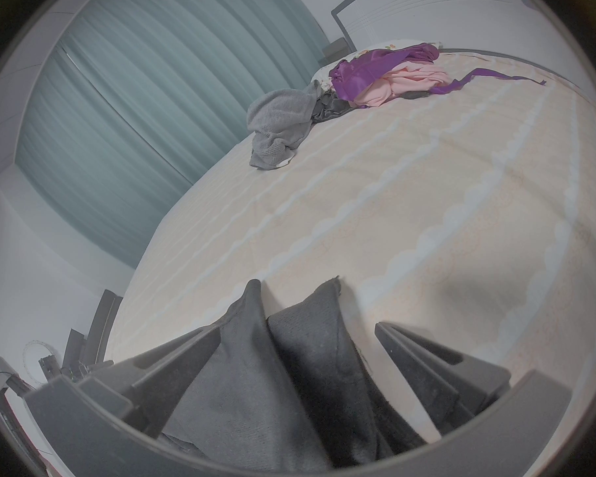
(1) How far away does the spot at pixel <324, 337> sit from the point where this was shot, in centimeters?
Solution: 9.7
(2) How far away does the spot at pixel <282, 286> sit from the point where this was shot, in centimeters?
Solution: 14.9
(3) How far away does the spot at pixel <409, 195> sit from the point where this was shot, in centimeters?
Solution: 13.1
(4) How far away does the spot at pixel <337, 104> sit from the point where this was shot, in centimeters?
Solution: 33.7
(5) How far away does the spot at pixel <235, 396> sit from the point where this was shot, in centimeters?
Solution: 9.7
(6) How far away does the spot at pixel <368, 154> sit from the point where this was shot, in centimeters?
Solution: 19.4
